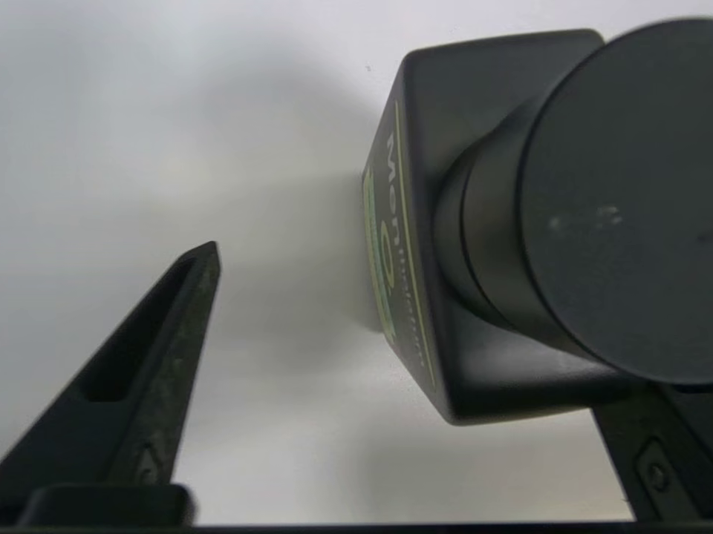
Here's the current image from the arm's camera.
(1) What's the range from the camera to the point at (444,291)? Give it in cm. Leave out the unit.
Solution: 7.7
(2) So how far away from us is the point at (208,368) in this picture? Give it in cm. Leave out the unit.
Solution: 17.8
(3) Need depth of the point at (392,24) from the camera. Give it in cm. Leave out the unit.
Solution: 18.4
